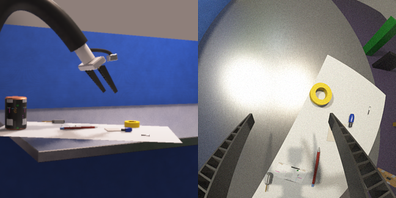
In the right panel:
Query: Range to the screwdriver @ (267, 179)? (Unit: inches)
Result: Around 7.6 in.
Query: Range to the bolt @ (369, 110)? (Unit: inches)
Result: Around 9.7 in.
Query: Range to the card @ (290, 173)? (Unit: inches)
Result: Around 8.3 in.
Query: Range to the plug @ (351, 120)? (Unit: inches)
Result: Around 9.1 in.
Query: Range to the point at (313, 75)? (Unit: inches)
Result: Around 10.4 in.
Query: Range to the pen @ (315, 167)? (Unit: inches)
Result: Around 8.3 in.
